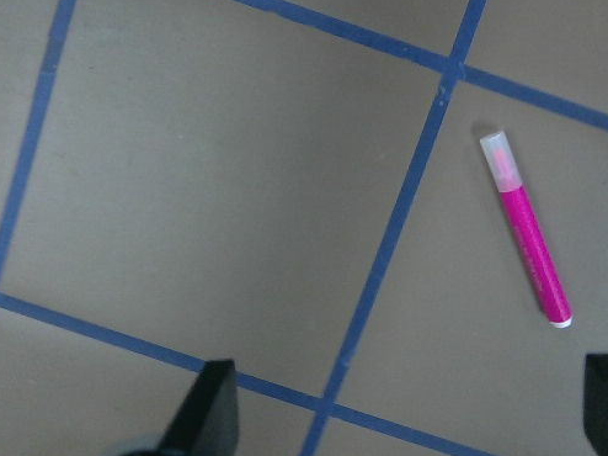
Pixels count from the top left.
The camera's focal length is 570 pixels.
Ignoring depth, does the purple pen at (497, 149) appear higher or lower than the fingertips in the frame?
higher
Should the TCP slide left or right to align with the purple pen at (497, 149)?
right
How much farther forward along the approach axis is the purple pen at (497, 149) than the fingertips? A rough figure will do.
roughly 20 cm
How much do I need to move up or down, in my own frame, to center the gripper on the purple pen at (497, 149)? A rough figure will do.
4 cm up
